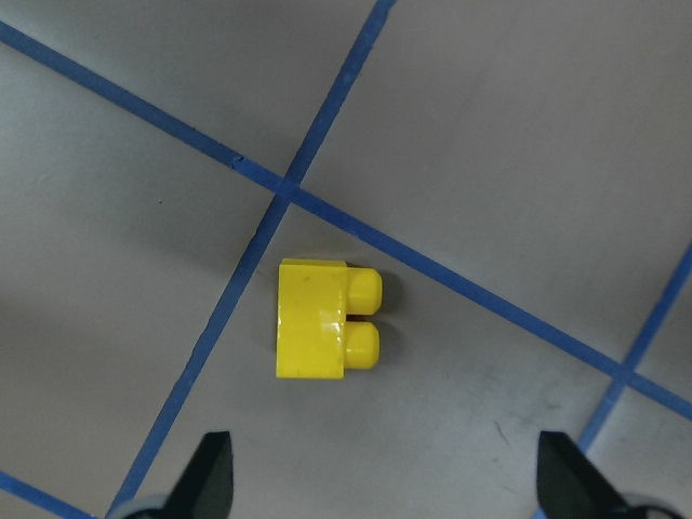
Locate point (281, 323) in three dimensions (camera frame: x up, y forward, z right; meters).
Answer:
(-0.034, 0.272, -0.036)

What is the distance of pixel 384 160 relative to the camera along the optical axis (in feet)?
0.974

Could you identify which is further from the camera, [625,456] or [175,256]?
[625,456]

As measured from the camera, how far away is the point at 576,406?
31.8cm

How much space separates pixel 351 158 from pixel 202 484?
0.704 ft

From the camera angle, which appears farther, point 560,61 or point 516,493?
point 516,493

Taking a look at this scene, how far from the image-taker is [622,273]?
31.1 cm

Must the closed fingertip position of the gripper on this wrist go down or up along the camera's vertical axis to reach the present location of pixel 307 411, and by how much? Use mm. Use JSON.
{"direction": "down", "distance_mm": 35}

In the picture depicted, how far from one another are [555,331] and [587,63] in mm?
163

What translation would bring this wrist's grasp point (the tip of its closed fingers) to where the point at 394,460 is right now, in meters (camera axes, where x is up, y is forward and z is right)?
(-0.068, 0.156, 0.016)

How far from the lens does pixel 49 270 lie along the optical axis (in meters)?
0.294

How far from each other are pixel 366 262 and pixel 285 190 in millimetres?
64

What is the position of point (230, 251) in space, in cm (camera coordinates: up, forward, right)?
(0.6, 29.8, -7.0)

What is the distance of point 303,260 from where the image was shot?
0.983 feet

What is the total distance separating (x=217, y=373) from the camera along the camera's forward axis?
30.5 centimetres

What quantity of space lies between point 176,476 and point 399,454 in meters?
0.139

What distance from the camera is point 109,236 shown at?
0.293m

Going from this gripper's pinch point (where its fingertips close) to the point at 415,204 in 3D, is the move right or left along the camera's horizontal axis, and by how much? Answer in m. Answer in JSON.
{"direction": "right", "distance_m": 0.028}

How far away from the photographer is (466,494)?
320mm

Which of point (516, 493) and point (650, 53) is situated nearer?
point (650, 53)

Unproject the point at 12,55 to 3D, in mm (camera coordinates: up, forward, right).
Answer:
(116, 281, -189)

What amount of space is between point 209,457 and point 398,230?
197 millimetres

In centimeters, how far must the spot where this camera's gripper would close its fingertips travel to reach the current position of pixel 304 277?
12.6

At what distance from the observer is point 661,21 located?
0.297 meters

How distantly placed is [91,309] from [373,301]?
0.549 ft
